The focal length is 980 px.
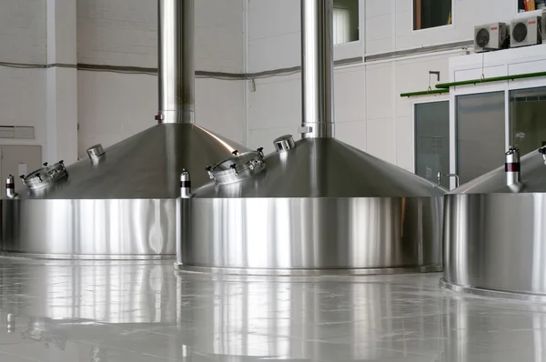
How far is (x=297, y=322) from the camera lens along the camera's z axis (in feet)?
20.4

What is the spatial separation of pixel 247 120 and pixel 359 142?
12.9 ft

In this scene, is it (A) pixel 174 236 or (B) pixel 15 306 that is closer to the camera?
(B) pixel 15 306

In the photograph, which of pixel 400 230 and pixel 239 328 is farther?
pixel 400 230

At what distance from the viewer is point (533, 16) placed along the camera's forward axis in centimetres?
1346

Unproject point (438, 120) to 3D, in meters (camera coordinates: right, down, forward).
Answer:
(2.77, -1.02, 16.38)

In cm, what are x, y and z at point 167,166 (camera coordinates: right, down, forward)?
(-131, -18, 1218)

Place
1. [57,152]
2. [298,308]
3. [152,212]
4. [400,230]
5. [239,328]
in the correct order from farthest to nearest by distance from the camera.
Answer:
[57,152], [152,212], [400,230], [298,308], [239,328]

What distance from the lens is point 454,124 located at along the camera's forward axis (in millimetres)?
14461

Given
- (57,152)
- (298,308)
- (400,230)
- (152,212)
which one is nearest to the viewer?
(298,308)

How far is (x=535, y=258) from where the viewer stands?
711 cm

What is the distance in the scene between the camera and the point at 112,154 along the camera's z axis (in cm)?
1255

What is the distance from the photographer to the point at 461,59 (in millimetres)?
14539

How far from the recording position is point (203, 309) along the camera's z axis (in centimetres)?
691

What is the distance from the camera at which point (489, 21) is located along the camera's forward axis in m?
15.6

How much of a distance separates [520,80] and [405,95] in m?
3.63

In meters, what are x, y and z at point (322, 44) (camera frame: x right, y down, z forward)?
(0.54, -1.49, 10.62)

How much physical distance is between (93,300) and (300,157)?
343cm

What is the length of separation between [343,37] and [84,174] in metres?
8.18

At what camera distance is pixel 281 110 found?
20.5 meters

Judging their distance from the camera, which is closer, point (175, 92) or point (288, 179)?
point (288, 179)

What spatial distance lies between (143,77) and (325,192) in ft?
37.0

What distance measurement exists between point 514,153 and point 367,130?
10748mm
